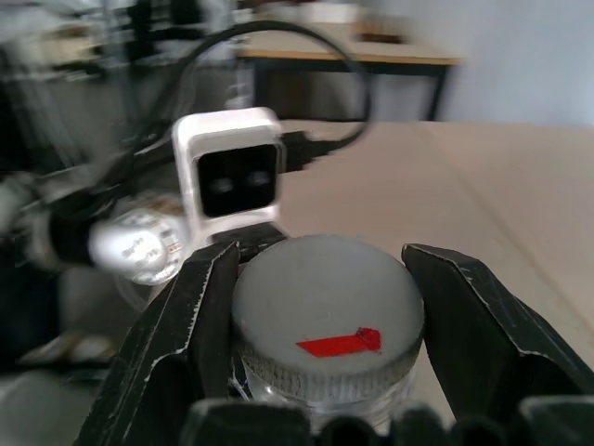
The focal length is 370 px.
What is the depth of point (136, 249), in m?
0.260
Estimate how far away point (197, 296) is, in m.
0.070
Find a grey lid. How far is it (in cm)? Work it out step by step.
Location: (327, 302)
Edges: (233, 317), (422, 317)
Apparent span = 422 - 233 = 189 px
Physical span ~ 4.2 cm
Depth = focal length * physical span / apparent span = 370 * 4.2 / 189 = 8.2 cm
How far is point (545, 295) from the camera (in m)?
0.357
